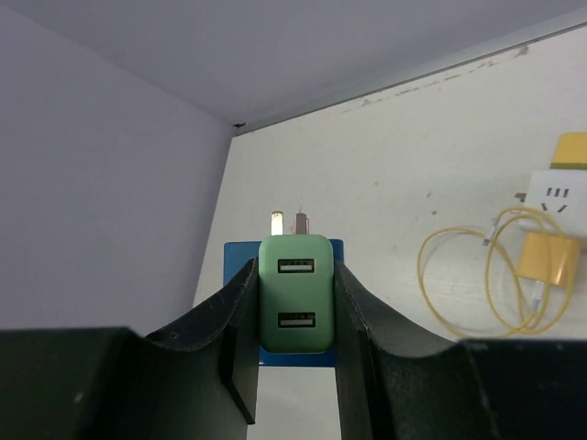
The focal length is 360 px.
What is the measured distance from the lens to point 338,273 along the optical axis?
0.401 feet

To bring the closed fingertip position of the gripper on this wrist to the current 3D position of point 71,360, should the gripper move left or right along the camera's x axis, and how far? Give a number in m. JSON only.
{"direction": "left", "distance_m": 0.020}

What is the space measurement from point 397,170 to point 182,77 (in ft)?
1.674

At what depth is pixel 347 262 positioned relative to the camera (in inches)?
21.28

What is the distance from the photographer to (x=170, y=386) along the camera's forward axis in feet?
0.102

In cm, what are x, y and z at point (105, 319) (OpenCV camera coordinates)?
(-40.8, 19.5, 74.5)

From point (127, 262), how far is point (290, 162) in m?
0.414

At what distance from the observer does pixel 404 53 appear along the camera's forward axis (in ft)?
1.785

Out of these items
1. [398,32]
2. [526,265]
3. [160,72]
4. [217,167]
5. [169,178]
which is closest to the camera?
[526,265]

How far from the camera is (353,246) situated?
0.540 m

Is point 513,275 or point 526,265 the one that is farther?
point 513,275

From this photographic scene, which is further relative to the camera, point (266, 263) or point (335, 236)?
point (335, 236)

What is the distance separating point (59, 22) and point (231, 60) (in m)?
0.322

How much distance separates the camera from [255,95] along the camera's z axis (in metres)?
0.768

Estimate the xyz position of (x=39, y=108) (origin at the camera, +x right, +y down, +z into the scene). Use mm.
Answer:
(-489, -220, 667)

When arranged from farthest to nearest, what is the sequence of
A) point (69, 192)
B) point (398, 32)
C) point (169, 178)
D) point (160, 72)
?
point (169, 178) → point (160, 72) → point (69, 192) → point (398, 32)

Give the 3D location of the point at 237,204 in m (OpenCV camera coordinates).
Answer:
(-0.143, -0.047, 0.811)

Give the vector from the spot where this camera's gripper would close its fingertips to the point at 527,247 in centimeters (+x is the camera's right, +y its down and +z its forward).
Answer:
(21.0, 0.3, 18.0)

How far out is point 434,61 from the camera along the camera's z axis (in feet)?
1.720

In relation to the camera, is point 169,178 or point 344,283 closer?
point 344,283

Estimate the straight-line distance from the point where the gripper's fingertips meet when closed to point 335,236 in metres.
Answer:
0.425

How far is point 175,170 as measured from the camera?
0.846 meters

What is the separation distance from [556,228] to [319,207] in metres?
0.360

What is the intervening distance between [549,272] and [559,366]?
34.0 centimetres

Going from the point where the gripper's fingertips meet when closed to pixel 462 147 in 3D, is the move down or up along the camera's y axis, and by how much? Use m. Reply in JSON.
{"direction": "up", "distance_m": 0.118}

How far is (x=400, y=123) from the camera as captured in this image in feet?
1.761

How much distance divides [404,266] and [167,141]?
62.5 centimetres
